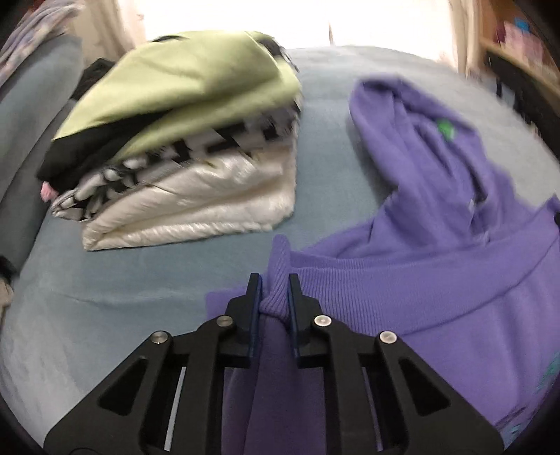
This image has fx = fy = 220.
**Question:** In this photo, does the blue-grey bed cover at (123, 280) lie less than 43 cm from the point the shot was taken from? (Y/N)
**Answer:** Y

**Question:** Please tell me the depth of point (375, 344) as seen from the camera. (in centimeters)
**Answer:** Point (375, 344) is at a depth of 6.6 cm.

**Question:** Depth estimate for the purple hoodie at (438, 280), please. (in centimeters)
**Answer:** The z-distance from the camera to the purple hoodie at (438, 280) is 13.7 cm.

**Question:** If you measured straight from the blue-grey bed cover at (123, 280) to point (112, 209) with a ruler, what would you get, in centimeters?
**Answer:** Straight-line distance, the blue-grey bed cover at (123, 280) to point (112, 209): 8.1 cm.

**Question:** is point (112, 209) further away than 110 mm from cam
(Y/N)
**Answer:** Y

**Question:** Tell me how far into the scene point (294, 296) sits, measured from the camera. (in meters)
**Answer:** The estimated depth of point (294, 296) from the camera is 0.098 m.

